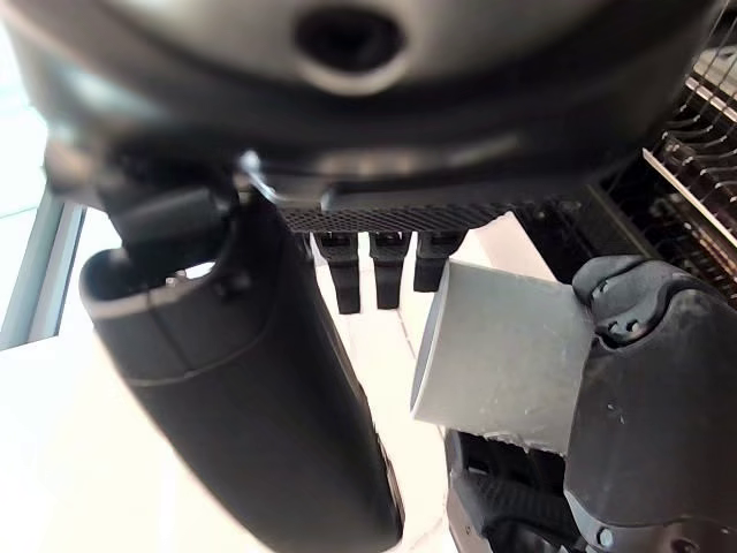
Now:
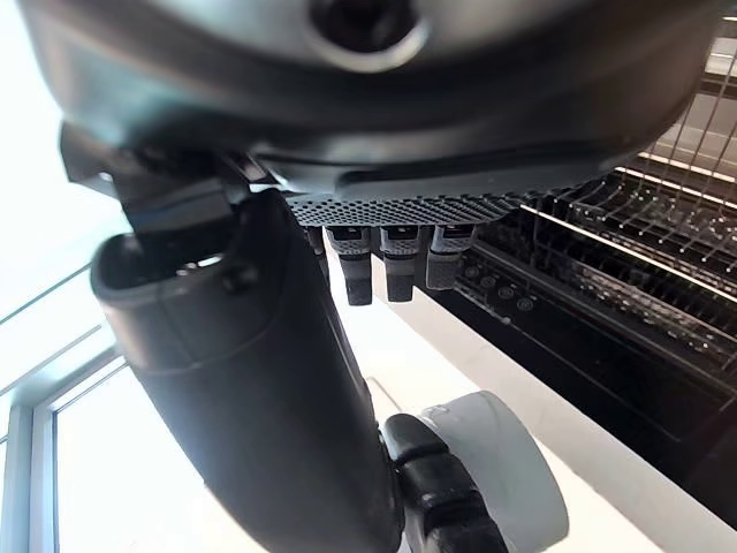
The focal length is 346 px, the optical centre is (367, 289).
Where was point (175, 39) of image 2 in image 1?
on the gripper
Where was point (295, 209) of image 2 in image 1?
moved
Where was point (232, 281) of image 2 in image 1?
on the gripper
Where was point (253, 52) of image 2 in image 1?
on the gripper
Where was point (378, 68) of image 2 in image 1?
moved
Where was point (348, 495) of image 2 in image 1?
on the gripper
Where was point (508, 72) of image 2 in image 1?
on the gripper
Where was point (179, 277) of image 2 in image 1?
on the gripper
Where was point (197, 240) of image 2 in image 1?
on the gripper
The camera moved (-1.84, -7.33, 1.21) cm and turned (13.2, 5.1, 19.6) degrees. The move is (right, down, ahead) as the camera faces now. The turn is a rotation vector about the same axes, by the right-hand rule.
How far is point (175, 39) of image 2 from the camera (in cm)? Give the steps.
In image 1: it moves with the camera, so can't triangulate
Depth by eye ~ 4.0 cm
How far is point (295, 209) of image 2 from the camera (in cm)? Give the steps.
In image 1: it moved, so can't triangulate
Depth by eye ~ 9.1 cm
